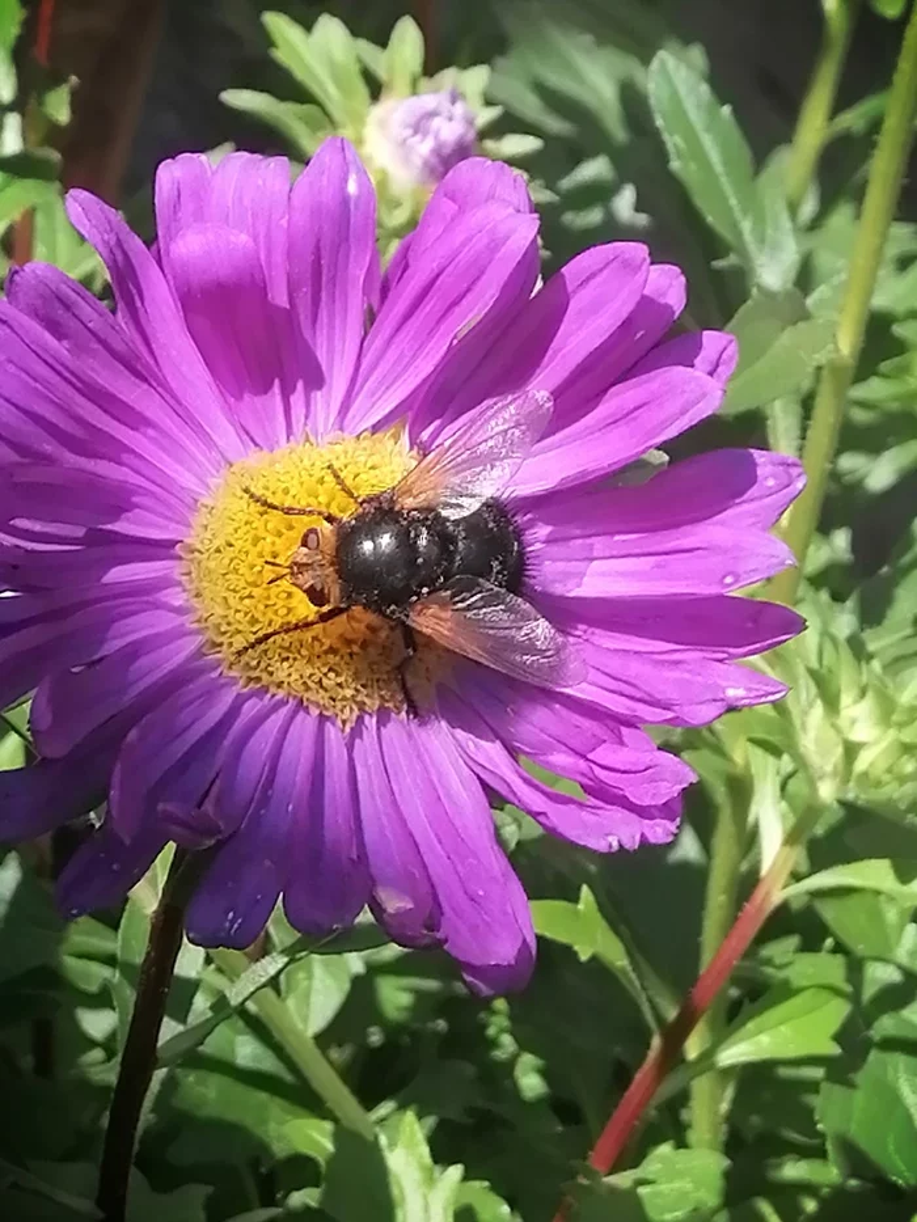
Operator: Before I go further, how long is the purple petal at (332, 270)? Answer in centimeters. Return JSON.
Robot: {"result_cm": 2.2}
Operator: Edge to edge, how wide is the flower disc florets at (274, 601)? Answer in centimeters. Return JSON.
Robot: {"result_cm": 2.1}
Operator: need width of the insect on flower at (439, 554)
Answer in centimeters. Return JSON.
Robot: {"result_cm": 1.6}
Operator: What does the purple petal at (332, 270) measure across? Answer in centimeters. Return JSON.
Robot: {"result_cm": 0.7}
Operator: Give the depth of the green leaf at (722, 172) relative to the camera. Answer in centimeters. Return JSON.
Robot: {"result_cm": 23.0}
